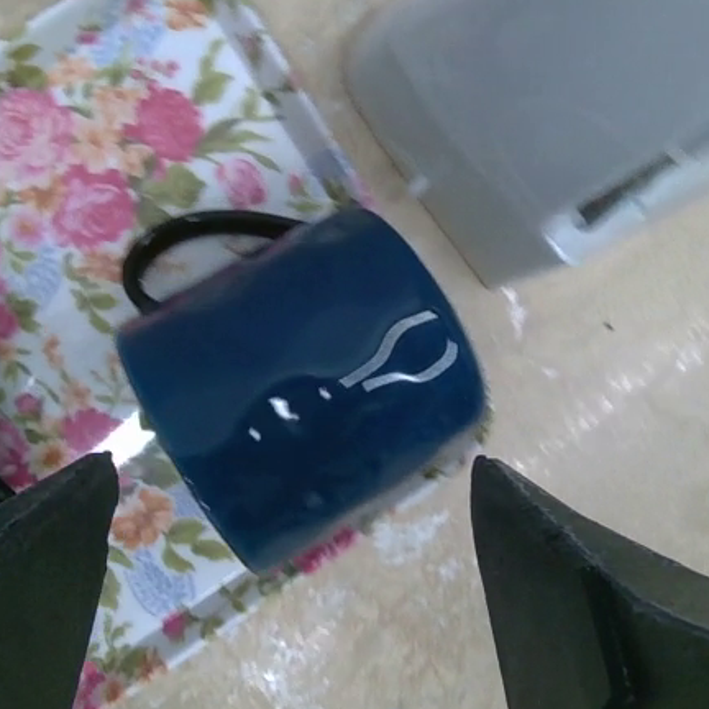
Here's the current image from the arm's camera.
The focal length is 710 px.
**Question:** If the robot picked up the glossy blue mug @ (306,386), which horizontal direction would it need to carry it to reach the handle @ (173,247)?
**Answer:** Left

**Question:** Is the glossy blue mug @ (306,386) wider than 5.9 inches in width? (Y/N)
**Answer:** N

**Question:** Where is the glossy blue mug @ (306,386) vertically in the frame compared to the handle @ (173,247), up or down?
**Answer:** Down

